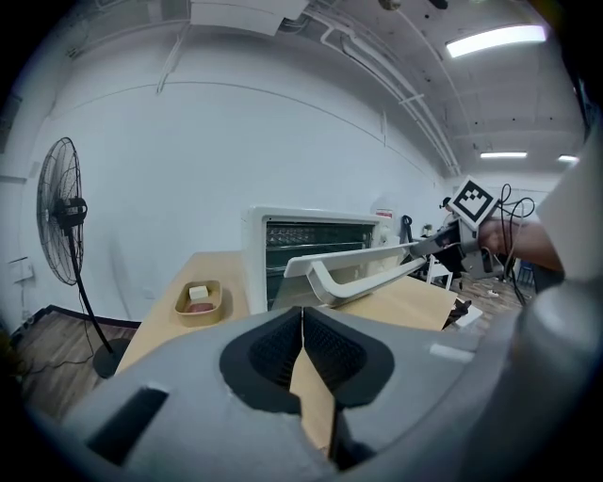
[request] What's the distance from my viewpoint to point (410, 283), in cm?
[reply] Estimated at 52.7 cm.
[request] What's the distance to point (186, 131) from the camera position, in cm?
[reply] About 72.0 cm.
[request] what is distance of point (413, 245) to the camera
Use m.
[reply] It's roughly 0.251 m from the lens.
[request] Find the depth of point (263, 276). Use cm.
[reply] Maybe 25.8 cm.
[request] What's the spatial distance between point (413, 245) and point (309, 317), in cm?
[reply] ~27.8 cm
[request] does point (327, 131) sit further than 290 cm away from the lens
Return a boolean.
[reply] false
